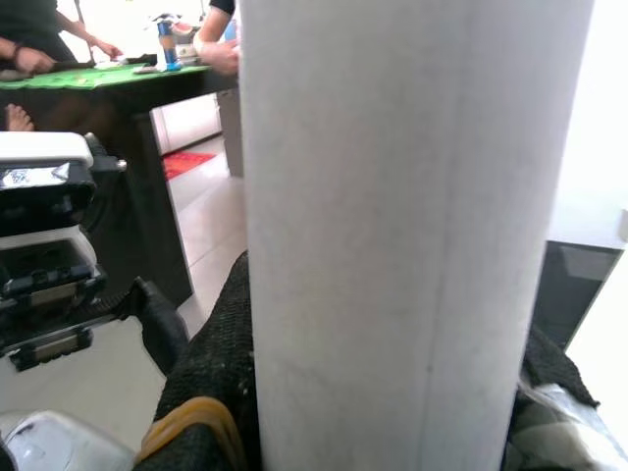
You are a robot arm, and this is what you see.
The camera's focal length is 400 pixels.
If I'm looking through this camera, how far away is the spot at (36,257)? About 7.4 inches.
Depth check: which is nearer the camera, the spot at (256,386) or the spot at (6,159)? The spot at (256,386).
dist the spot at (210,329) to the spot at (256,386)? About 0.5 inches.
Checking: how far is the spot at (173,313) from the spot at (36,257)? About 2.7 inches.
